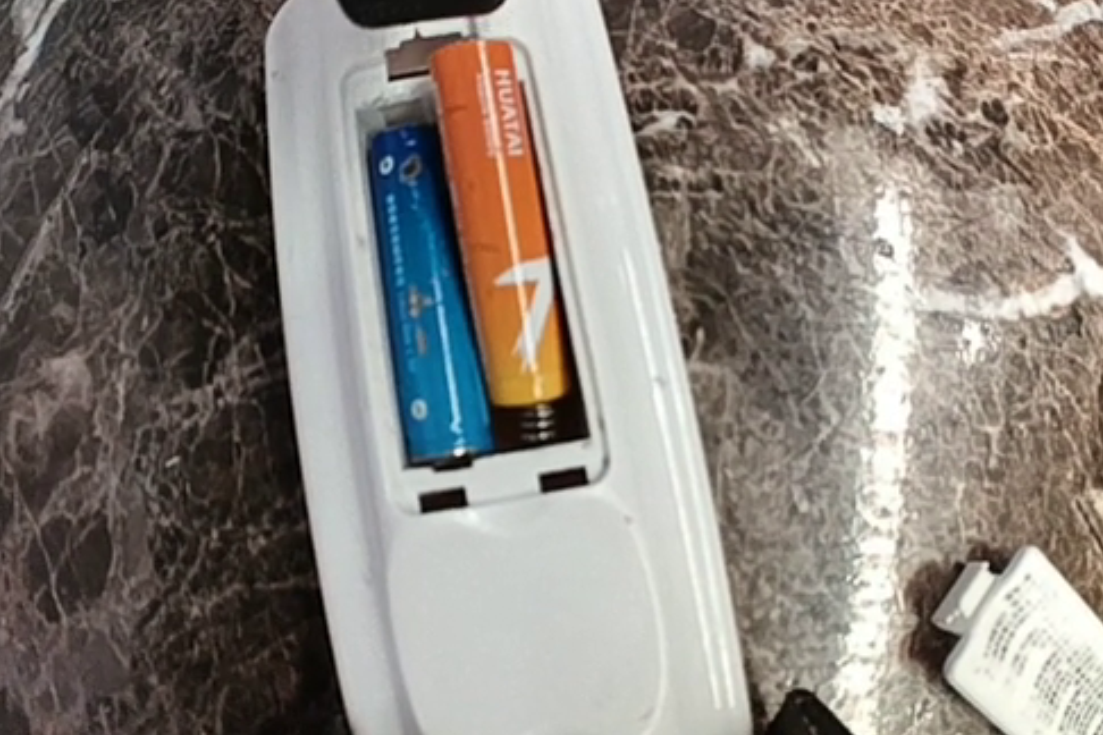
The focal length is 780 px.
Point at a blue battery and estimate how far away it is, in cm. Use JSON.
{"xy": [425, 325], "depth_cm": 8.8}
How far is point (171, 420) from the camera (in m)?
0.105
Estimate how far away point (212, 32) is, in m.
0.119
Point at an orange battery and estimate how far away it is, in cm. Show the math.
Location: (509, 232)
Edges: (470, 40), (531, 407)
Apparent size = sqrt((531 - 470)^2 + (407 - 40)^2) = 372 px
Real size: about 4.3 cm
Distance from the camera = focal length * real size / apparent size = 780 * 4.3 / 372 = 9.0 cm
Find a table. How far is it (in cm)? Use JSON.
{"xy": [981, 119], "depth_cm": 12.0}
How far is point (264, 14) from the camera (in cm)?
12.0
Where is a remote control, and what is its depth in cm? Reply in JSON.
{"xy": [529, 688], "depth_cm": 8.0}
